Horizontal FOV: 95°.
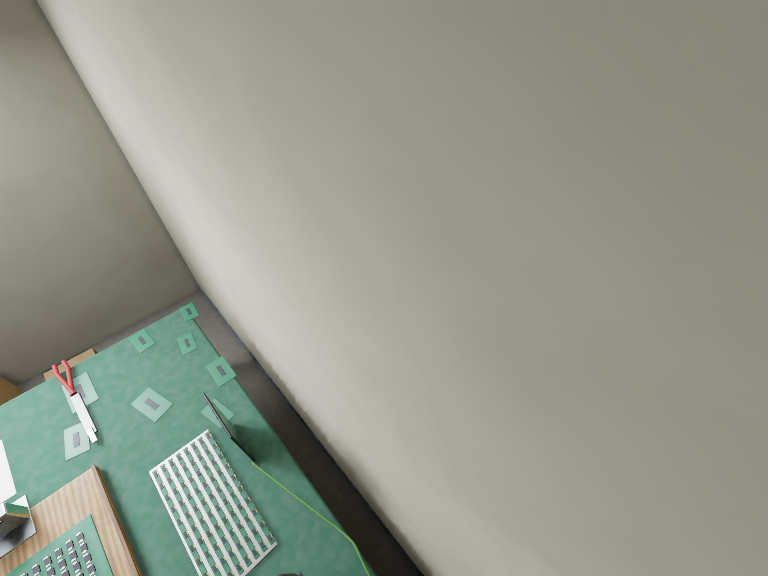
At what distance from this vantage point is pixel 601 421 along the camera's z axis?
332 mm

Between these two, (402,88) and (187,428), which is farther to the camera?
(187,428)

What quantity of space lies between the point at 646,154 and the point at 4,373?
11.839ft

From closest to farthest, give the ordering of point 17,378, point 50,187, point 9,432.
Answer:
point 9,432
point 50,187
point 17,378

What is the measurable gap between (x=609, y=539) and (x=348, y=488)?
2121 mm

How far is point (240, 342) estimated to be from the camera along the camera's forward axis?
2.853 metres

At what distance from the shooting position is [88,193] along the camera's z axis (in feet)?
7.008

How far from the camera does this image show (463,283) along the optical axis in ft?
1.240

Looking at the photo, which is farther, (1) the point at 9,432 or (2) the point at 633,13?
(1) the point at 9,432

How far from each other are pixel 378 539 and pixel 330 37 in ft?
8.058

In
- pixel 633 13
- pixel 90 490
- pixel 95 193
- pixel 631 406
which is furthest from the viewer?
pixel 95 193

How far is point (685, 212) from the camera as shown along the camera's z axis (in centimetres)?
19.9

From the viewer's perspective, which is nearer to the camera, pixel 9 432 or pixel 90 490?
pixel 90 490

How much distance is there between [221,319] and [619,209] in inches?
124.56

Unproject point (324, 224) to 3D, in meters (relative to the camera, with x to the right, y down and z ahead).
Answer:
(-0.094, -0.101, 0.559)

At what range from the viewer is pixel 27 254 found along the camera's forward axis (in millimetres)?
2108

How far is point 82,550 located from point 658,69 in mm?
2097

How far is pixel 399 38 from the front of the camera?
279mm

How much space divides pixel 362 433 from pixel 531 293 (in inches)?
39.83

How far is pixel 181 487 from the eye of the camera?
5.084 ft

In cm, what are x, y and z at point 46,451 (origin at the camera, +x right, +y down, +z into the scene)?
(-155.6, 75.4, 162.7)

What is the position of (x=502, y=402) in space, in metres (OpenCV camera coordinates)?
(0.149, 0.144, 0.442)

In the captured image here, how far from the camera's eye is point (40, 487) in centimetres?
153.7
